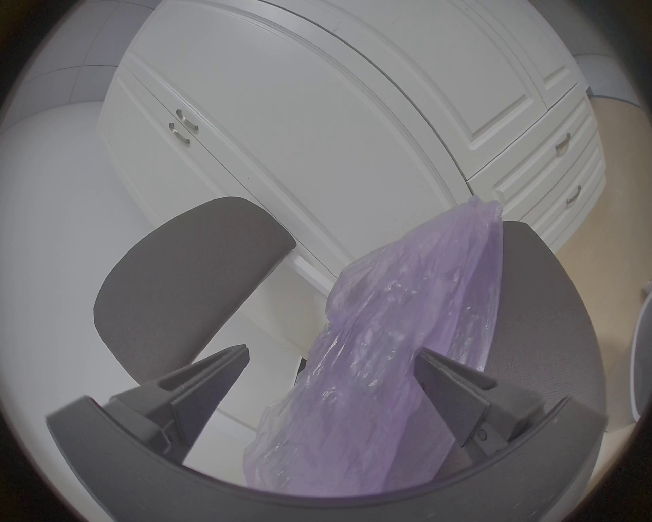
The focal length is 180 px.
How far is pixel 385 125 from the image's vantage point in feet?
0.943

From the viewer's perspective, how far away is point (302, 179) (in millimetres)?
366

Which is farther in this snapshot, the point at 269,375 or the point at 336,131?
the point at 269,375

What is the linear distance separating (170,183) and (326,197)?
0.496m

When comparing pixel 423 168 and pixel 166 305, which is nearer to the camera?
pixel 166 305

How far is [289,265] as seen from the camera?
395 mm

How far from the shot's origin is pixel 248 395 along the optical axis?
0.609 metres

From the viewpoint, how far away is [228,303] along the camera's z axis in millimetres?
250

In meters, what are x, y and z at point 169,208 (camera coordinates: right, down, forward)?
(-0.519, -0.177, 0.448)

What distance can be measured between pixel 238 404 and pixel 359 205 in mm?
860

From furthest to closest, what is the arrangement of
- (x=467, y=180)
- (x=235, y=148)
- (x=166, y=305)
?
(x=235, y=148)
(x=467, y=180)
(x=166, y=305)

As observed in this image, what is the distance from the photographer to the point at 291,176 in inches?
14.44

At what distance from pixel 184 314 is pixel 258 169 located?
335mm

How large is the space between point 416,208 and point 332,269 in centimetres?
25.6

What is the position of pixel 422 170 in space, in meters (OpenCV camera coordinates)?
(0.204, -0.193, 0.318)

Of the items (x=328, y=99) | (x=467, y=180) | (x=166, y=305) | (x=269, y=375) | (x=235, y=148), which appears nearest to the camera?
(x=166, y=305)

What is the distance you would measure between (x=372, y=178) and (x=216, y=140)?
38.8 centimetres

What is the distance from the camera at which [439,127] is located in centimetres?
26.7

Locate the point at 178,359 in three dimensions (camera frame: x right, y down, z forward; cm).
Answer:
(-20.3, 13.5, 17.8)

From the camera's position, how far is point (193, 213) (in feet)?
0.910

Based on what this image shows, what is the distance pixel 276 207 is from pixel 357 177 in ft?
0.661

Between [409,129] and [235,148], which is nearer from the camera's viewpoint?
[409,129]

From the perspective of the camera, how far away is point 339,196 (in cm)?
37.4
